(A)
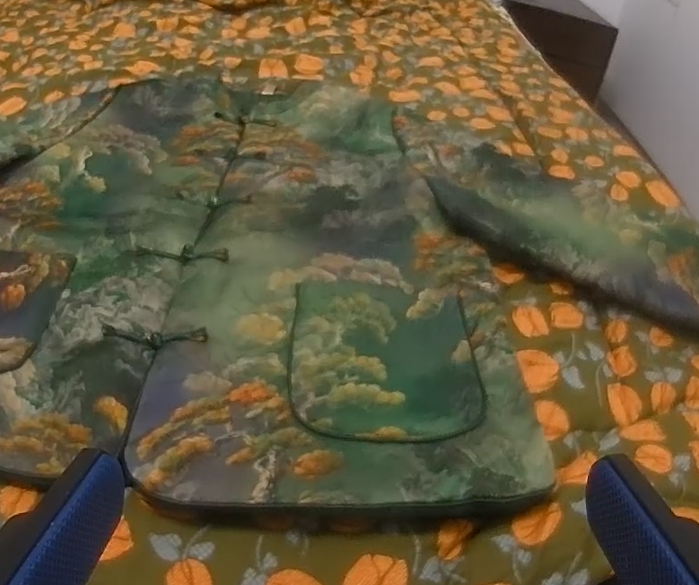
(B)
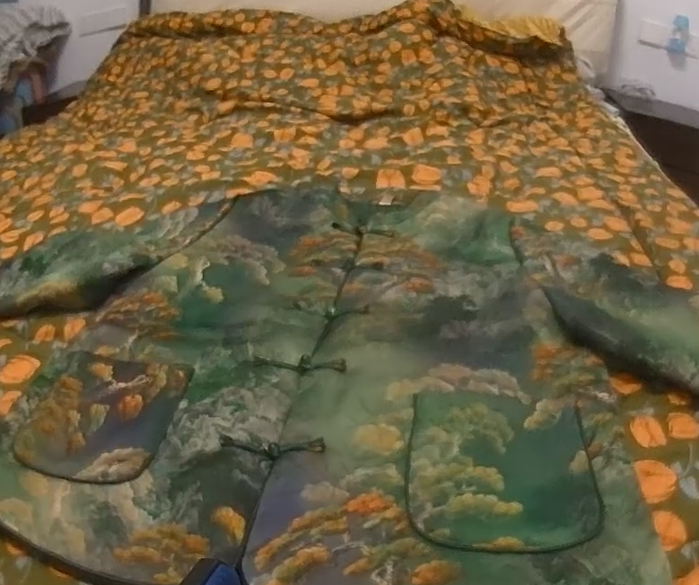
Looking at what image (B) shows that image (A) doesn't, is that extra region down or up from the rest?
up
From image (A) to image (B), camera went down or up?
up
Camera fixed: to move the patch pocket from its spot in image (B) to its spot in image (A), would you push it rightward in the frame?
no
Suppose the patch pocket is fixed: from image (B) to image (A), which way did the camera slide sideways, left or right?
right
